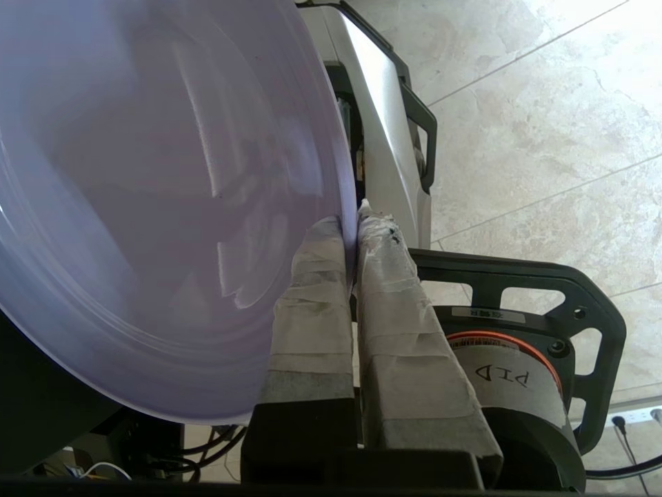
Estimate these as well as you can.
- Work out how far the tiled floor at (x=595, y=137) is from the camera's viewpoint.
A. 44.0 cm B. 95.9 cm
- B
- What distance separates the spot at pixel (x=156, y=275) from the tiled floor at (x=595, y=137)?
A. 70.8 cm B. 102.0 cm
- B
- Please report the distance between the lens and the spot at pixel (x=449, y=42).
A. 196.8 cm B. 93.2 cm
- B
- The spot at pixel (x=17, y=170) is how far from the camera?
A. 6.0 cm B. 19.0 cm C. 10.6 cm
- B
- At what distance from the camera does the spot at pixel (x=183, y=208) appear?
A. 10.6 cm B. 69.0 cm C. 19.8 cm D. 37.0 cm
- C
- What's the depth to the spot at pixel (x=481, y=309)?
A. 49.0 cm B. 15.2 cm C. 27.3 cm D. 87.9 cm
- C
